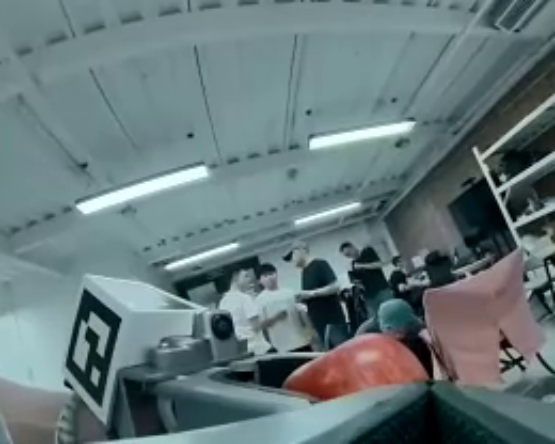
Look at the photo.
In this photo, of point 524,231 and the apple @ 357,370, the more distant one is point 524,231.
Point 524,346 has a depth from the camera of 1.24 m.
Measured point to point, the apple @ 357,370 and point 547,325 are 3.11 m apart.
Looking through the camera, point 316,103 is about 3.04 m away.
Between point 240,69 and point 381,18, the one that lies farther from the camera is point 240,69.
